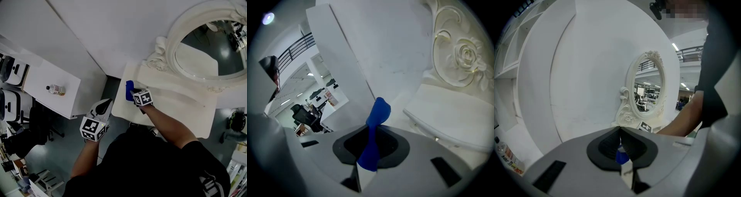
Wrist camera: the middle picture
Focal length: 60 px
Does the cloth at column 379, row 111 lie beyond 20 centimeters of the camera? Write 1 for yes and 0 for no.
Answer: 0
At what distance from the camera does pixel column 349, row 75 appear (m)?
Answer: 0.481 meters
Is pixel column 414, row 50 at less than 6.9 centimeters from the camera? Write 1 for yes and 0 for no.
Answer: 0
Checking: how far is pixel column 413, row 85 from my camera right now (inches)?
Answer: 8.5 inches
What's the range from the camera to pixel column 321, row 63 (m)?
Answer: 3.121 meters
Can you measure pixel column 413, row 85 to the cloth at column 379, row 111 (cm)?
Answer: 21.3 centimeters
